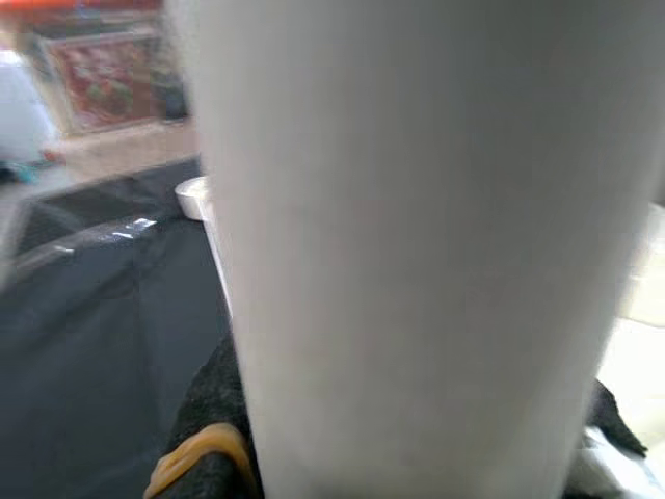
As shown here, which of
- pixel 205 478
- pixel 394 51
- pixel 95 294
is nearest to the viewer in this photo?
pixel 394 51

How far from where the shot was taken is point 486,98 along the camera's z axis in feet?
0.12

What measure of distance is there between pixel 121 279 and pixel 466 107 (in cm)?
54.1

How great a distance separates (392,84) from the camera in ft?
0.12

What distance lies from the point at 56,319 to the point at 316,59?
1.711 ft

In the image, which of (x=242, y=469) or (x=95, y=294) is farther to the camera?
(x=95, y=294)

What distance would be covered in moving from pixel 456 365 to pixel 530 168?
2.4 centimetres

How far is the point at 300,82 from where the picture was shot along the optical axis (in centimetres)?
3.9

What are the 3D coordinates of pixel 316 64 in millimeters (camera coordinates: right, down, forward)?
(-2, -17, 38)

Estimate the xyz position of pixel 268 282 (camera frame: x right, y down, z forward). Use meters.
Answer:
(-0.008, 0.004, 0.052)

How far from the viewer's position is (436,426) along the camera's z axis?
0.178 ft

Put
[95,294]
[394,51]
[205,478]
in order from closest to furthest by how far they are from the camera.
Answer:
[394,51]
[205,478]
[95,294]

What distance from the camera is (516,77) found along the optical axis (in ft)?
0.12

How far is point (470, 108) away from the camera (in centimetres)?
3.7

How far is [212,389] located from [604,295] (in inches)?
2.23

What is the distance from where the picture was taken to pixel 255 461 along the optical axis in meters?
0.07

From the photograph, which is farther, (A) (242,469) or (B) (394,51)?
(A) (242,469)

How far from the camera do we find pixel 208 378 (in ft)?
0.23

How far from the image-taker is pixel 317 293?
0.05m

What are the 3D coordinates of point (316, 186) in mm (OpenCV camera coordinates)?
(-2, -6, 43)

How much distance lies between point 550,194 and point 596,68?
0.01 meters
